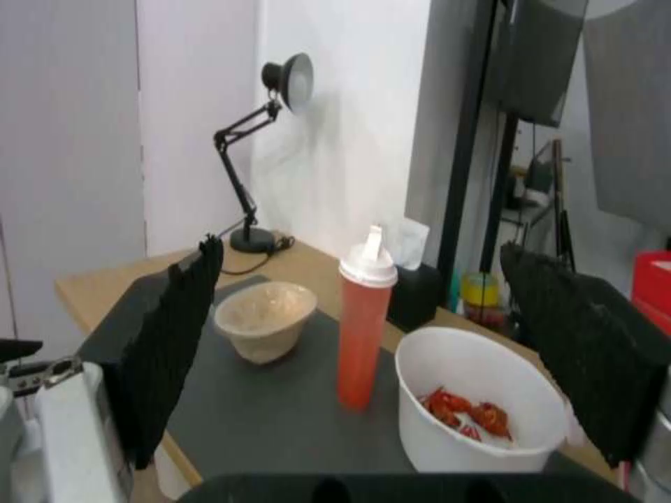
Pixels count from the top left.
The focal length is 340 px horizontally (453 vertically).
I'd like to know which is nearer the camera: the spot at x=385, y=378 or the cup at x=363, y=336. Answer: cup at x=363, y=336
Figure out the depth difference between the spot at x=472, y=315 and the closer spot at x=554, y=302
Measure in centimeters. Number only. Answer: 101.5
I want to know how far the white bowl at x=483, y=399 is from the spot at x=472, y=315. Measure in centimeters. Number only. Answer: 56.3
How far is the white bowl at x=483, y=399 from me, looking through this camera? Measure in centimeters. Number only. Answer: 58.2
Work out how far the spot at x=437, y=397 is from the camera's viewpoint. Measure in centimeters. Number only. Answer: 57.0
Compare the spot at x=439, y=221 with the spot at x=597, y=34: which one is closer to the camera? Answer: spot at x=439, y=221
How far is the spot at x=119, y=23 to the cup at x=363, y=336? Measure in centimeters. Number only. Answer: 118.2
